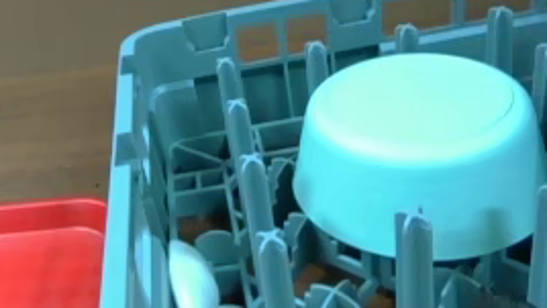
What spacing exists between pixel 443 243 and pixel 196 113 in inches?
7.77

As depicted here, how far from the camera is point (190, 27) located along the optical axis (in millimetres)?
417

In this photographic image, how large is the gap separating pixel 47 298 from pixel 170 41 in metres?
0.172

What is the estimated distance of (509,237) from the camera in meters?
0.306

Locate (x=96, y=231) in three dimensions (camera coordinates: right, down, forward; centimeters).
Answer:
(-11.1, 4.9, 41.2)

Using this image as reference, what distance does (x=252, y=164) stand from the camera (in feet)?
0.946

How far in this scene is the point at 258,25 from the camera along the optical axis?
16.58 inches

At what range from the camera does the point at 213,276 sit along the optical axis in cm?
34.1

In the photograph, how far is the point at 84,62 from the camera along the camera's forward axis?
2.075 feet

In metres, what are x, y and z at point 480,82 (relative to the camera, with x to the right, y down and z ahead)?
(0.092, -0.034, 0.323)

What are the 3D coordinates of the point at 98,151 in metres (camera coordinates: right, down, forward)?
(-0.133, -0.001, 0.494)

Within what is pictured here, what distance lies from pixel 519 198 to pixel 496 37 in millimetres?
166

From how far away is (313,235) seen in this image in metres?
0.349

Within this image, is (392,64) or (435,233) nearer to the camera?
(435,233)

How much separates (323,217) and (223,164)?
120mm

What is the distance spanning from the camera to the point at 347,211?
12.20 inches

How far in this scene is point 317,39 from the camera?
454mm

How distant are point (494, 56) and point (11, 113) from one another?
392 millimetres

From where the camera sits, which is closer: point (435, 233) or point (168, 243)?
point (435, 233)

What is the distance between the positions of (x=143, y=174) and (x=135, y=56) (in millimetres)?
113
